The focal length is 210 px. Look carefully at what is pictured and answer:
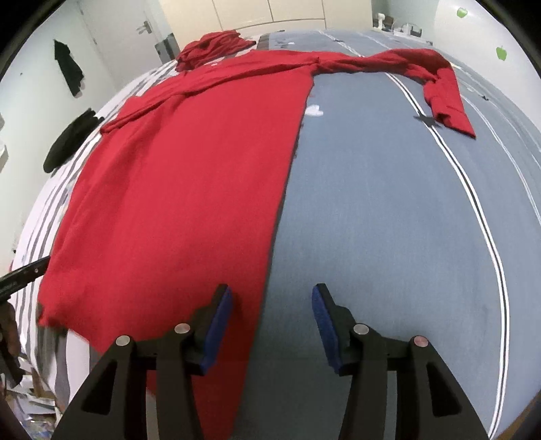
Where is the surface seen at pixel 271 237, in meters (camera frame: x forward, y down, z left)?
(0.142, 0.002, 0.000)

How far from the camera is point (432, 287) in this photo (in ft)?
0.352

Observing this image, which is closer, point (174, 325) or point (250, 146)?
point (174, 325)

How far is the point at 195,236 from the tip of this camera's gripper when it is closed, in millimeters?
70

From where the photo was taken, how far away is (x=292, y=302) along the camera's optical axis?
0.400 ft

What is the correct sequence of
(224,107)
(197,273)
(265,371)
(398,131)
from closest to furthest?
(265,371) → (197,273) → (398,131) → (224,107)

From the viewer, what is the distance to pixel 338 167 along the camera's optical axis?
0.162 metres

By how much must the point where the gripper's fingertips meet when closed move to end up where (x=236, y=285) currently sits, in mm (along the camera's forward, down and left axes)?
(0, -4, 23)

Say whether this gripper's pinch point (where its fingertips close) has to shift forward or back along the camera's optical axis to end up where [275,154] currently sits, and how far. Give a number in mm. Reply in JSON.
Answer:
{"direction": "forward", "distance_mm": 46}

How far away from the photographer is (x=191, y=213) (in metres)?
0.160

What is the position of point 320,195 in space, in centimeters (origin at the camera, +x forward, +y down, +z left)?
(15.2, -2.9, -3.8)

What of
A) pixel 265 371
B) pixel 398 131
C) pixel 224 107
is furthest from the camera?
pixel 224 107

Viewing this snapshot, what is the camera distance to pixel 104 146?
0.286 metres

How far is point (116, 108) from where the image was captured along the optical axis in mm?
507

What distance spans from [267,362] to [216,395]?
0.134ft

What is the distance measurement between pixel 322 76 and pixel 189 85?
24.1 centimetres

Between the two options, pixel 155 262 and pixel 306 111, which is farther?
pixel 306 111

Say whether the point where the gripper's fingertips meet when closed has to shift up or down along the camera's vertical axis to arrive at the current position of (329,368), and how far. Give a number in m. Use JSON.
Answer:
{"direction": "down", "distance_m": 0.041}

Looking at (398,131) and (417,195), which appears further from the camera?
(398,131)

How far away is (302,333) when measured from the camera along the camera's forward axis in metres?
0.112

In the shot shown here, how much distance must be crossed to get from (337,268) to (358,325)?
0.054 m

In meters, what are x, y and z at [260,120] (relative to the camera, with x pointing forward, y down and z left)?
(0.203, -0.123, 0.011)

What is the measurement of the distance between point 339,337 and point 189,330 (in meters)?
0.060

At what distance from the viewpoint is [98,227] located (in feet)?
0.568

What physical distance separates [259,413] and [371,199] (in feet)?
0.545

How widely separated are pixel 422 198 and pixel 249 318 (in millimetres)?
161

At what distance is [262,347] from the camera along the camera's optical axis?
11.2cm
